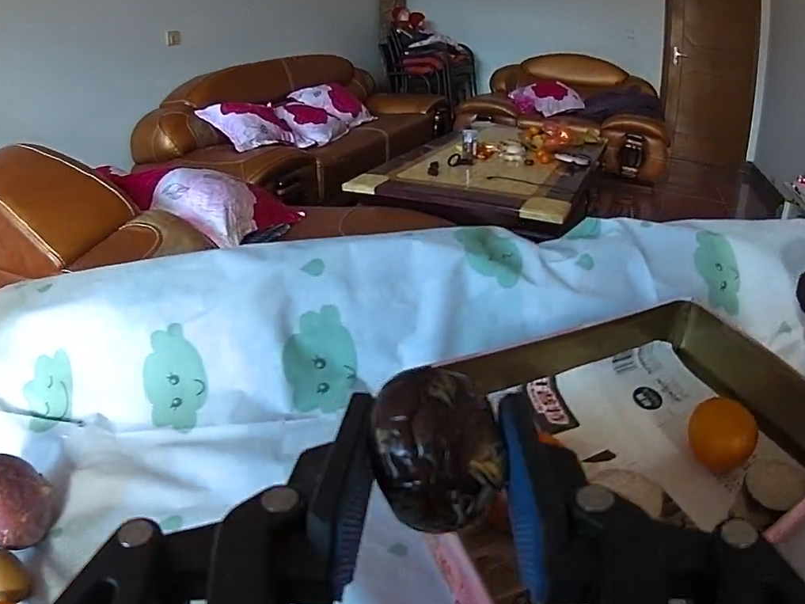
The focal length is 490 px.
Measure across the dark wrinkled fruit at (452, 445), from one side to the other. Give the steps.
Physical size ~ 2.8 cm
Edges: (372, 465), (498, 434)
Size in the image = sqrt((498 - 372)**2 + (465 - 434)**2) = 130 px
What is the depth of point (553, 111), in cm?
325.2
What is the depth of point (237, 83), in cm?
247.8
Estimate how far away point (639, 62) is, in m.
3.676
